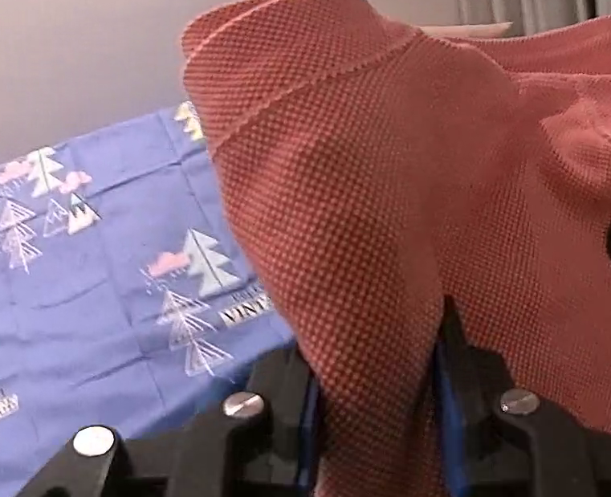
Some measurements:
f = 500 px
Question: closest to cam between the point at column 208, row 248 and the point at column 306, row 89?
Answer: the point at column 306, row 89

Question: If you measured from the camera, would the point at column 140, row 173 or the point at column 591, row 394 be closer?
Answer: the point at column 591, row 394

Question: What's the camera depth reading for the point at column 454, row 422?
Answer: 7.4 centimetres

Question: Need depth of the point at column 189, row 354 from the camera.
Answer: 83.2 centimetres

